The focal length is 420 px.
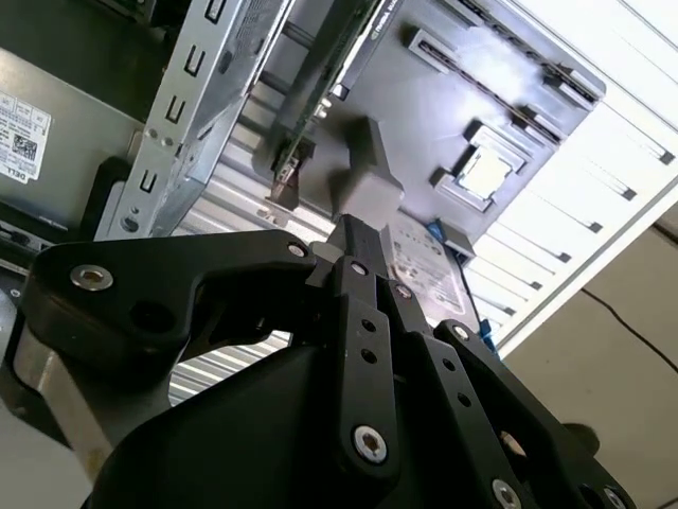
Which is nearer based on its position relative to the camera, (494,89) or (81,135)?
(81,135)

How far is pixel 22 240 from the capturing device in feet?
0.708

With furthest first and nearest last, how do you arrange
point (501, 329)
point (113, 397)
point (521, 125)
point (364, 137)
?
point (501, 329)
point (521, 125)
point (364, 137)
point (113, 397)

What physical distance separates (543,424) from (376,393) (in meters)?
0.044

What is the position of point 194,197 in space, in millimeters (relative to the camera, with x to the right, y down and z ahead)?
(-117, -46, 341)

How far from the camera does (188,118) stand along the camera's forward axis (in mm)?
177

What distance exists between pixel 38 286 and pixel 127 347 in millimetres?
17

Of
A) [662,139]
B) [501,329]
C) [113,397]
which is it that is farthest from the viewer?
[501,329]

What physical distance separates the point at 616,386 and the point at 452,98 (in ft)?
5.868

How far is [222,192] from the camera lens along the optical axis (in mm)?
380

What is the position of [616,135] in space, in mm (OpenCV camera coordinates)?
(234, -100, 349)

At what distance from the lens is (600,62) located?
31.9 cm

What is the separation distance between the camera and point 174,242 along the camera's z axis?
90mm

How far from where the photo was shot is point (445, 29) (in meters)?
0.302

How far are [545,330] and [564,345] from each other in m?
0.118

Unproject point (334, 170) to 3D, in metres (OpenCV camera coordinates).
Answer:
(-0.003, -0.072, 0.360)

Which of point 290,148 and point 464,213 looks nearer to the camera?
point 290,148

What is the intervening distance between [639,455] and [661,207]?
6.862 feet

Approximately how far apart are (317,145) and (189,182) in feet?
0.366

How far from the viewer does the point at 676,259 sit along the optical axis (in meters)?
1.324

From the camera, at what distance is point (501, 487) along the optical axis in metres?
0.064

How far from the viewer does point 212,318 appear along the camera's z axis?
0.310 feet

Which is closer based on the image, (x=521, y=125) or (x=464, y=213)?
(x=521, y=125)
